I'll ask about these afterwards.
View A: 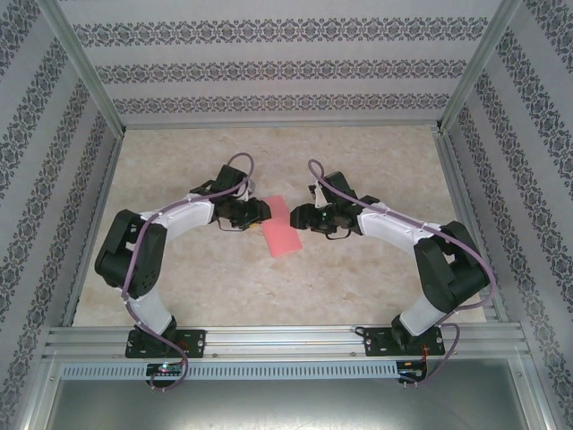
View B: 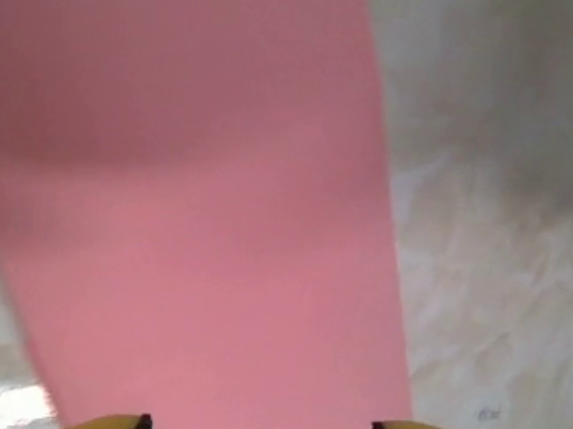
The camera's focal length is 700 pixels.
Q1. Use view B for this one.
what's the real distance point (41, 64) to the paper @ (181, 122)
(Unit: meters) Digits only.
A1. 0.031

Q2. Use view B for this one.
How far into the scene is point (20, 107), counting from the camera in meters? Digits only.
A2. 0.118

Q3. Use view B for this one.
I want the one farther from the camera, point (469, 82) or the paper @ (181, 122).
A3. point (469, 82)

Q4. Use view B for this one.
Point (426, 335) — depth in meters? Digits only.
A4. 0.212

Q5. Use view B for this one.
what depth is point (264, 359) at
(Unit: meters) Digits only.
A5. 0.171

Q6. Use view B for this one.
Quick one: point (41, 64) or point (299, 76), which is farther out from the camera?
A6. point (299, 76)

